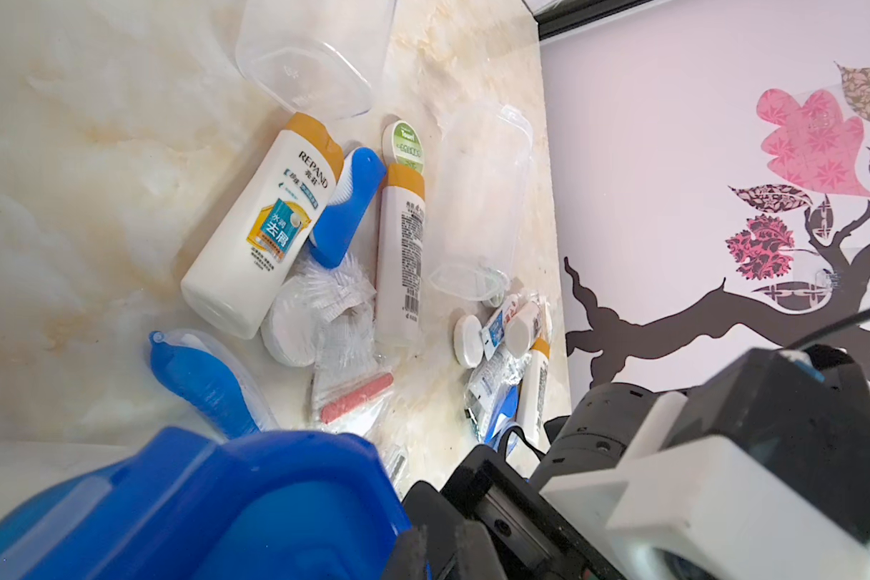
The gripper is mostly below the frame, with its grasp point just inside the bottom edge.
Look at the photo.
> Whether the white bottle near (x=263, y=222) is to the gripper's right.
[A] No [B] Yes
A
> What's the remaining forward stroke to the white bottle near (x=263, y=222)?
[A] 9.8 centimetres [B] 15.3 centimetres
B
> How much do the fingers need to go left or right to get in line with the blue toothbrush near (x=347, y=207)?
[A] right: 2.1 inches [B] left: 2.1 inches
B
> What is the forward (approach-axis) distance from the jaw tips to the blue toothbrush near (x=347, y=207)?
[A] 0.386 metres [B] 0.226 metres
B
